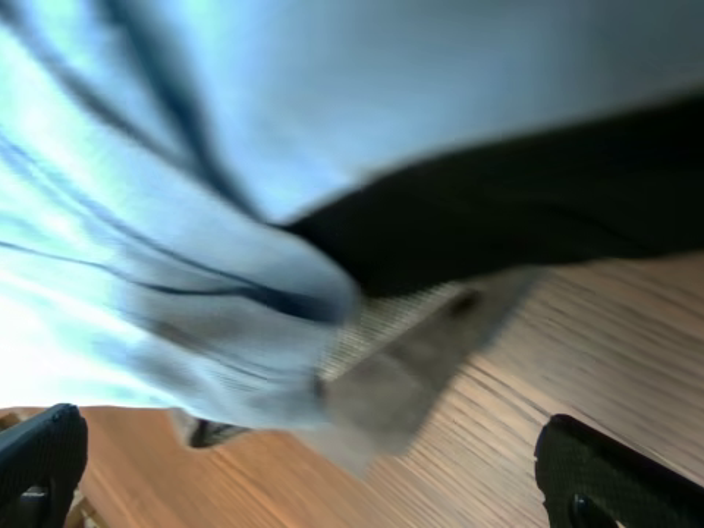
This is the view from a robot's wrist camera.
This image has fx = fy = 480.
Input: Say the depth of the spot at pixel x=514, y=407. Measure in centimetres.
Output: 17.6 centimetres
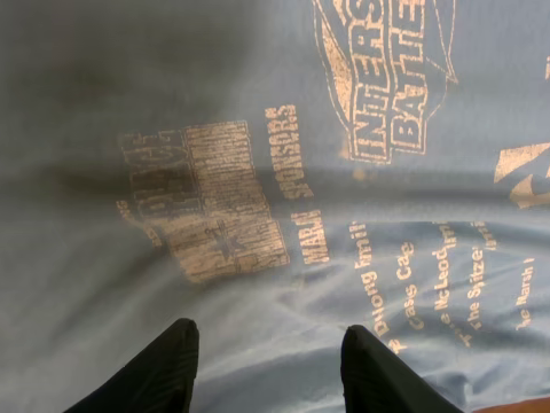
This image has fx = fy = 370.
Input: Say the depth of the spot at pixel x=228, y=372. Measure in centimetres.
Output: 21.4 centimetres
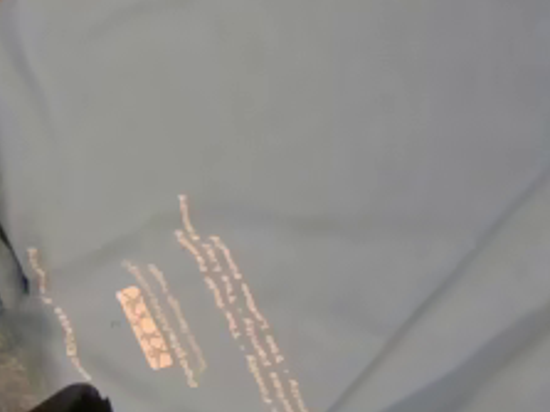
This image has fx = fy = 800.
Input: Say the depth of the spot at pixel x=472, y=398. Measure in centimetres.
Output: 27.6 centimetres
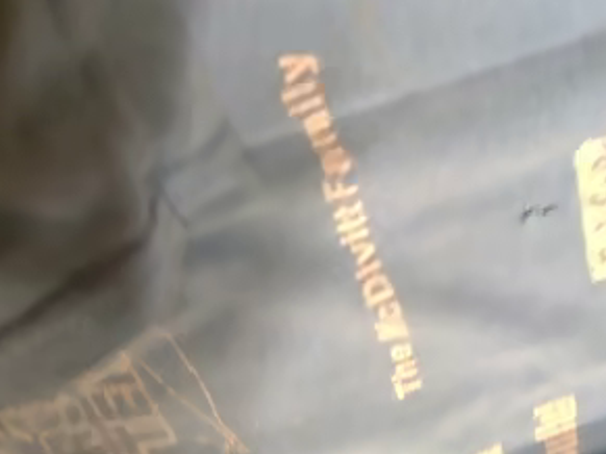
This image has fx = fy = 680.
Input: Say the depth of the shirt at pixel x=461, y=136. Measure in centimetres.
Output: 14.9 centimetres
